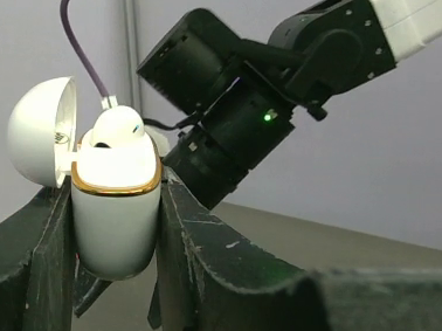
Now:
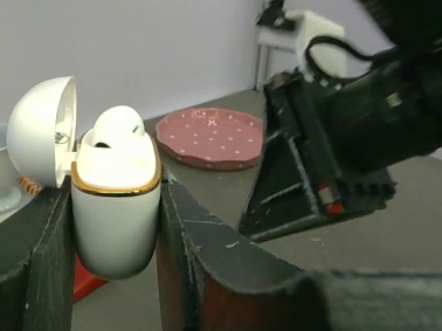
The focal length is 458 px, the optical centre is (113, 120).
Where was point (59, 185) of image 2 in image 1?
on the gripper
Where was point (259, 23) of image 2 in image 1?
hidden
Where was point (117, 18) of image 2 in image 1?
out of view
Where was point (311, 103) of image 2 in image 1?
hidden
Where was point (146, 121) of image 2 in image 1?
hidden
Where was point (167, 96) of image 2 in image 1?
hidden
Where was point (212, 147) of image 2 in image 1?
hidden
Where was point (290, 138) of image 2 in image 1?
hidden
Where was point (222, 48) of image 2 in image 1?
hidden
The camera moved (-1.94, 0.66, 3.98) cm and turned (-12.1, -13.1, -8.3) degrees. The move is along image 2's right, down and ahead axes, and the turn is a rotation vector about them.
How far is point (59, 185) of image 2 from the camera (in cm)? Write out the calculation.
Match in image 1: it moves with the camera, so can't triangulate
Depth by eye ≈ 11.9 cm
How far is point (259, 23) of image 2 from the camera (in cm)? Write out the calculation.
Match in image 1: hidden, so can't triangulate
Depth by eye ≈ 34.2 cm
